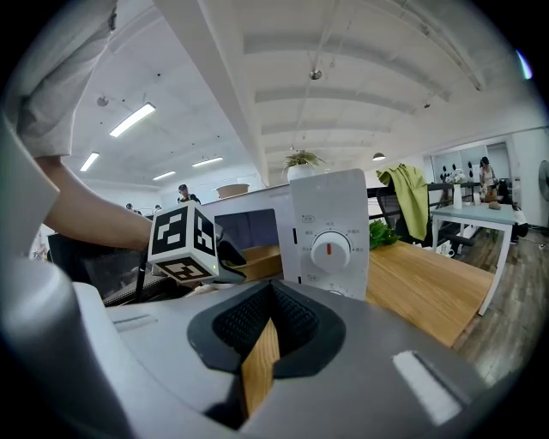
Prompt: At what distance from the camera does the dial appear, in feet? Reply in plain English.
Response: Around 0.4ft.

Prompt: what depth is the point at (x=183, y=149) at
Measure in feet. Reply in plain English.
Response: 13.6ft or so.

